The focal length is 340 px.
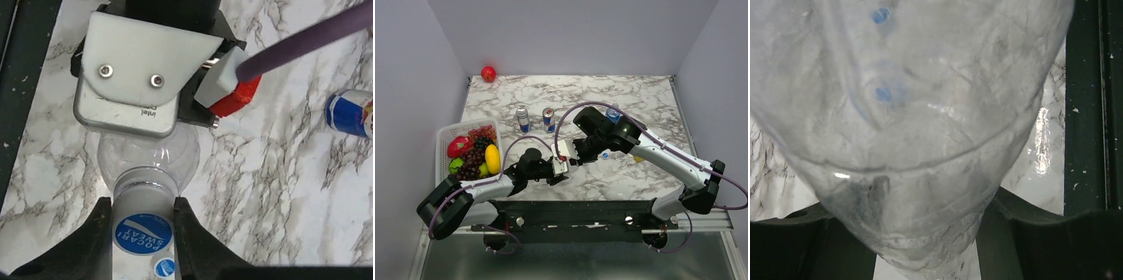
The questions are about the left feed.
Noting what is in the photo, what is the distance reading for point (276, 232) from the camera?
453 millimetres

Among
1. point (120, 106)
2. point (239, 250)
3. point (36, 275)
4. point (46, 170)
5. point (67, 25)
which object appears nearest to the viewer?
point (36, 275)

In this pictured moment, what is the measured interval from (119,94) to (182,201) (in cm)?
4.9

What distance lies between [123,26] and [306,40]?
68mm

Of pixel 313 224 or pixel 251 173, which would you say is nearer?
pixel 251 173

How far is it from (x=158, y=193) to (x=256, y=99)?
0.933ft

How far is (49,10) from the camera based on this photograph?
0.319 m

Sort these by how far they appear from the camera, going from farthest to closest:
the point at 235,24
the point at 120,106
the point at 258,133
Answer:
the point at 258,133
the point at 235,24
the point at 120,106

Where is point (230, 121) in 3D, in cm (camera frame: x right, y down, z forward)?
(5.0, -2.1, 39.8)

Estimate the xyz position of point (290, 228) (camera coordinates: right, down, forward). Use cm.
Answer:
(14.1, 12.1, 45.9)

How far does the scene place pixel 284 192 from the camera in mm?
443

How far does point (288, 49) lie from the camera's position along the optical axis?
103 millimetres

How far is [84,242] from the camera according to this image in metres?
0.090

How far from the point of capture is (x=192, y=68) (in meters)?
0.133

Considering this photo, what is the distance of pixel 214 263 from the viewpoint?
0.076 metres

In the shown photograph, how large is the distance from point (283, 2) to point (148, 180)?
12.45 inches

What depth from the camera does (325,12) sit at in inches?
15.90

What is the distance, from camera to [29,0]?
1.025 feet

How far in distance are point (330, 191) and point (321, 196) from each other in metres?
0.014

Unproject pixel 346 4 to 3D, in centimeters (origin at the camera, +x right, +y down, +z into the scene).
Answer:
(18.5, -15.6, 41.0)

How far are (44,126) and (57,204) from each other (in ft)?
0.289

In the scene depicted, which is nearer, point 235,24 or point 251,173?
point 235,24

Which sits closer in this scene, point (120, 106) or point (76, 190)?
point (120, 106)
